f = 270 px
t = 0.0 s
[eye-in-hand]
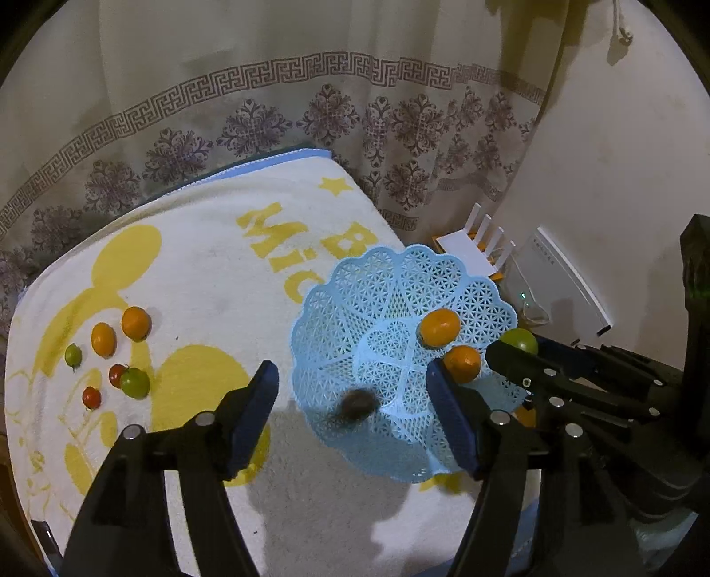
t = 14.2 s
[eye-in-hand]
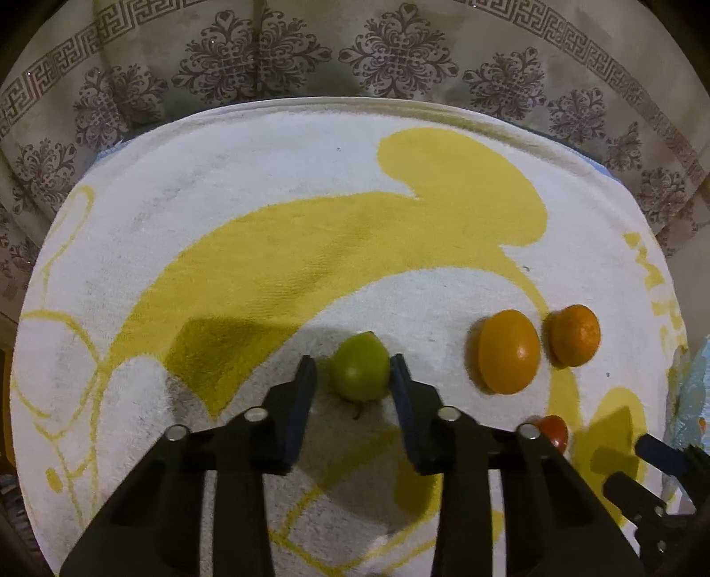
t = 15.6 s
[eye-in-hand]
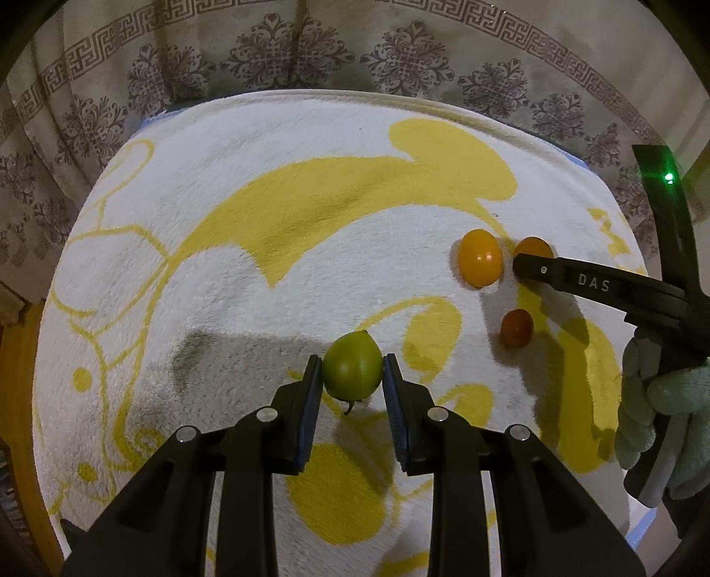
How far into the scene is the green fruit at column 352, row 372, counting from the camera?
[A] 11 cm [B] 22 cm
[A]

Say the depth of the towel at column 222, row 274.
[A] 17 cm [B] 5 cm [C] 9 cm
[A]

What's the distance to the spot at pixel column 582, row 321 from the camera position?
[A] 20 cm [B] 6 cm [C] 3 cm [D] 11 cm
[A]

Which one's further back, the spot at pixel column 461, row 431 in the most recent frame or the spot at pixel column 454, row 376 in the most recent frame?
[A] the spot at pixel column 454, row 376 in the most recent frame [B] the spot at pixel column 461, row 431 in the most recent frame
[A]

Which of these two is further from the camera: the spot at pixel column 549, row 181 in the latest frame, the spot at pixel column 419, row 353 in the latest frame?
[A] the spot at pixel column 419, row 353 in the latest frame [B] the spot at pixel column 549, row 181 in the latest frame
[B]

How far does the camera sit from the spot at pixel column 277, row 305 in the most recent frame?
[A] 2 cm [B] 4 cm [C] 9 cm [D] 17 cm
[D]

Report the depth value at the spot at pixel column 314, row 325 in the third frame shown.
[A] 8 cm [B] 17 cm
[B]

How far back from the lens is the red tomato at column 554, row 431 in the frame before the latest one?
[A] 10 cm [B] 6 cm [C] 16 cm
[A]

